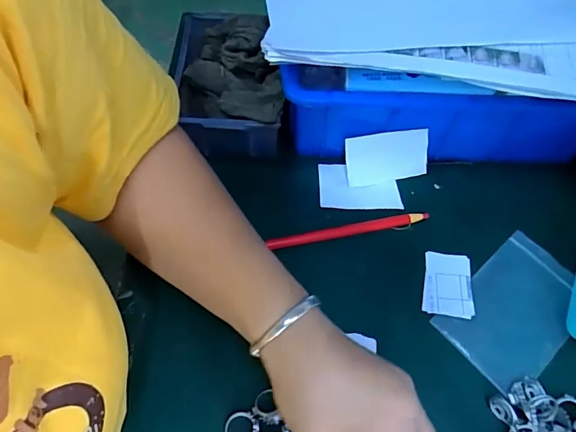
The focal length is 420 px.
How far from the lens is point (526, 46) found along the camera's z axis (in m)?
0.314

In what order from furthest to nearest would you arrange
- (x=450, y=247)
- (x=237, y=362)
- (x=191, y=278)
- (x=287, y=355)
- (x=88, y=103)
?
(x=450, y=247)
(x=237, y=362)
(x=191, y=278)
(x=287, y=355)
(x=88, y=103)

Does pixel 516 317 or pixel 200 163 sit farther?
pixel 516 317

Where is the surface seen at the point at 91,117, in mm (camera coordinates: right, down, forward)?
(-89, -45, 195)

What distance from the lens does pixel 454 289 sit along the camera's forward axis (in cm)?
33.5

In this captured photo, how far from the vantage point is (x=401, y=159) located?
384 mm

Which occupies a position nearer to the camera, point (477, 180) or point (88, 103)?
point (88, 103)

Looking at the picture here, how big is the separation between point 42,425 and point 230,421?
0.455 ft

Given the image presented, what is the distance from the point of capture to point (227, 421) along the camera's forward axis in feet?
0.931

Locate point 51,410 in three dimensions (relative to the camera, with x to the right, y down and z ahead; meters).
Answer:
(-0.095, 0.078, 0.174)

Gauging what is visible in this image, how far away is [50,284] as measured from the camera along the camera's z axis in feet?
0.536

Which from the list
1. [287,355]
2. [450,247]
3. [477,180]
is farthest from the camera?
[477,180]

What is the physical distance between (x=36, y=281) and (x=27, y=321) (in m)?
0.015

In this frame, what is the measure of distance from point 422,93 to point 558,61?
0.102 metres

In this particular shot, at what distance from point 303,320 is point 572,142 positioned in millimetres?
307

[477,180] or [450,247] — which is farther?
[477,180]

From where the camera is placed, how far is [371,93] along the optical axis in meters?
0.333

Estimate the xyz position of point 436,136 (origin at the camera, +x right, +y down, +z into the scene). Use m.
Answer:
(0.134, -0.071, 0.377)

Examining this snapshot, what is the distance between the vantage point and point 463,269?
0.344m

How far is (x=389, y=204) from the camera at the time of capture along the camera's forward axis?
1.235 feet

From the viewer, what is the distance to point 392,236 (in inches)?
14.20

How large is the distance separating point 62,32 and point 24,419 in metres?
0.148
